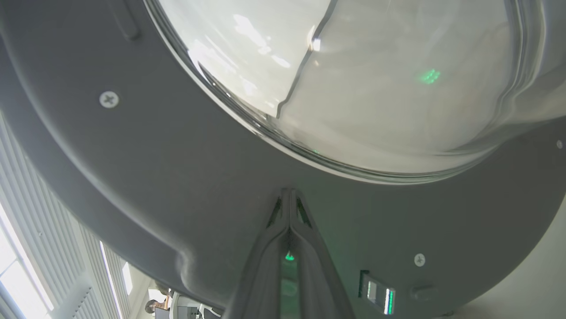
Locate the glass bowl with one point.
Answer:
(353, 79)

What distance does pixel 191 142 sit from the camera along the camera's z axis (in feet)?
0.326
